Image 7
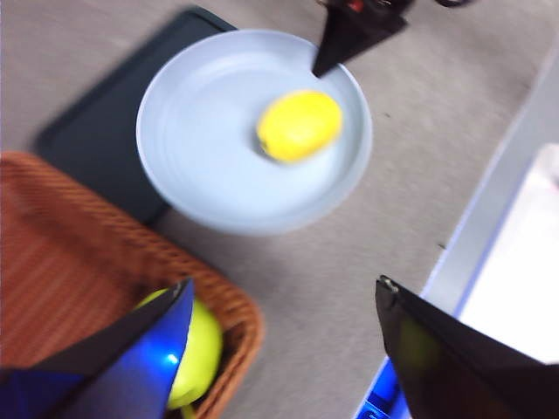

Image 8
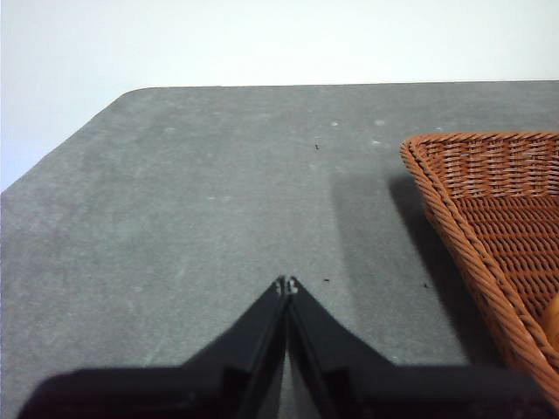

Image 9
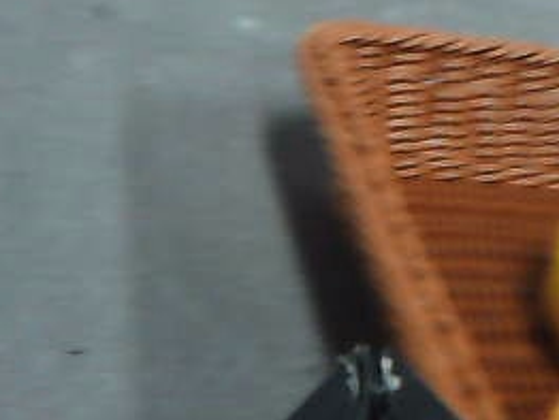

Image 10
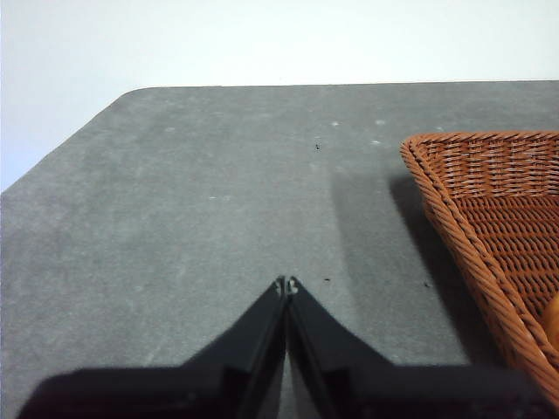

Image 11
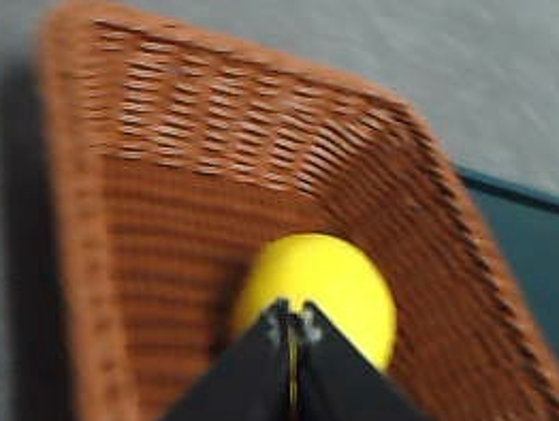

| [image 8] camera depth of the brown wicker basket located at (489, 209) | 36 centimeters |
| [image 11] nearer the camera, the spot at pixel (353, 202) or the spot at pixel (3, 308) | the spot at pixel (3, 308) |
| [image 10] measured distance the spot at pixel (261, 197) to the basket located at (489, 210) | 21 centimeters |
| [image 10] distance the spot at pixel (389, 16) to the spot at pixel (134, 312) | 62 centimeters |
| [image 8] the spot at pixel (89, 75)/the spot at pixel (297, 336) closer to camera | the spot at pixel (297, 336) |
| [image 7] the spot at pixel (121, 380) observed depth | 8 centimeters |
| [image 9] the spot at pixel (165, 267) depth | 34 centimeters |
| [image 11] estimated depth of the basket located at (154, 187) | 41 centimeters |
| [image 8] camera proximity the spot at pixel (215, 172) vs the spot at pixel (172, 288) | the spot at pixel (172, 288) |
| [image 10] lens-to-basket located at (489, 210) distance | 36 centimeters |
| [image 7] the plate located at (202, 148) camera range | 38 centimeters |
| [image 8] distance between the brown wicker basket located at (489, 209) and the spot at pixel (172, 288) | 28 centimeters |
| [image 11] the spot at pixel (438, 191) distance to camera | 43 centimeters |
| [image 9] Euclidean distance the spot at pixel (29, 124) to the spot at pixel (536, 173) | 21 centimeters |
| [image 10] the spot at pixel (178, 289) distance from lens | 30 centimeters |
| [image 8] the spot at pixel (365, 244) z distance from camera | 34 centimeters |
